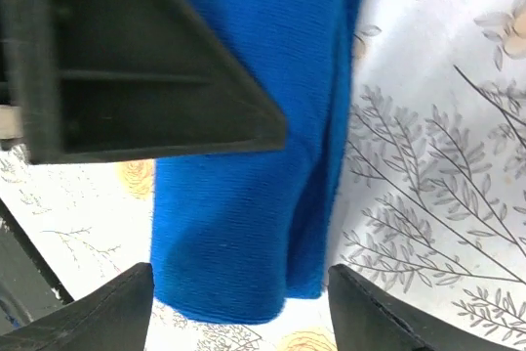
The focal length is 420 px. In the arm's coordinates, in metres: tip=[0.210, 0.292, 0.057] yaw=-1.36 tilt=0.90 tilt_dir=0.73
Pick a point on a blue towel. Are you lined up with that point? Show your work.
Blue towel: at (242, 202)
Where the gripper would land if it went straight down: (248, 268)
Error right in the image ~ -0.003 m
Error up in the image ~ 0.024 m
Image right, in the arm's axes = (cos(yaw), sin(yaw)) = (cos(-1.36), sin(-1.36)) = (0.209, -0.978)
Image up, in the arm's axes = (-sin(yaw), cos(yaw)) = (0.978, 0.209)
Move = error right * image right + error up * image up = -0.003 * (0.209, -0.978) + 0.024 * (0.978, 0.209) = (0.023, 0.008) m
Goal = tip + move = (0.210, 0.292) + (0.023, 0.008) = (0.233, 0.300) m
Distance to move = sqrt(0.023**2 + 0.008**2) = 0.024 m
Lined up (within 0.02 m)? 0.024 >= 0.02, so no
